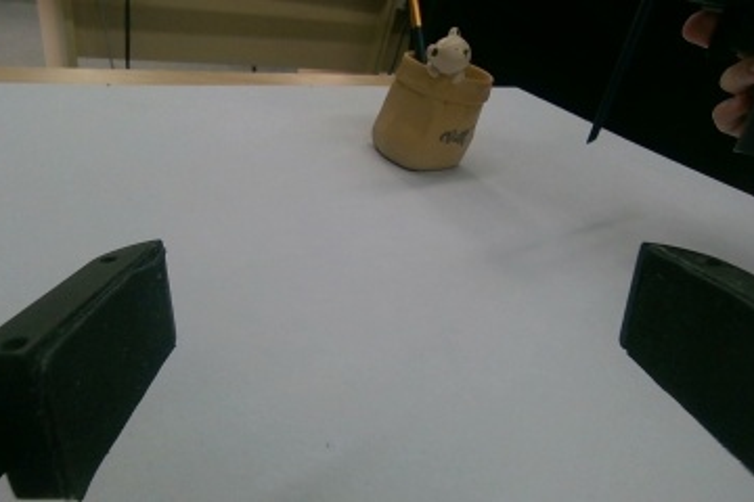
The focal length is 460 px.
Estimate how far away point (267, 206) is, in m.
0.277
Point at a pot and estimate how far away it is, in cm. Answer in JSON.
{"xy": [430, 118], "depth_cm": 34.3}
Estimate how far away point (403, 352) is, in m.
0.207
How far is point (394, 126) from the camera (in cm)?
35.8
